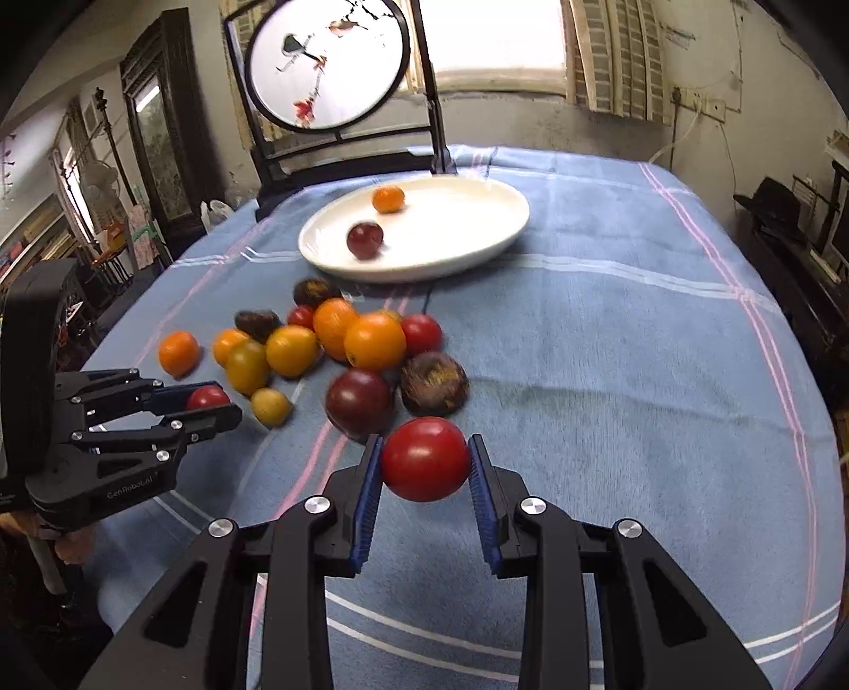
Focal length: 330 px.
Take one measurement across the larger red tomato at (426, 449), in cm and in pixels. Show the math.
Real span ≈ 3.0 cm
Edges: (426, 416), (426, 502)
Apparent span = 502 - 416 = 86 px
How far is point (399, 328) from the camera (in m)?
0.203
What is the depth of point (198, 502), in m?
0.168
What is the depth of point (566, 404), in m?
0.183
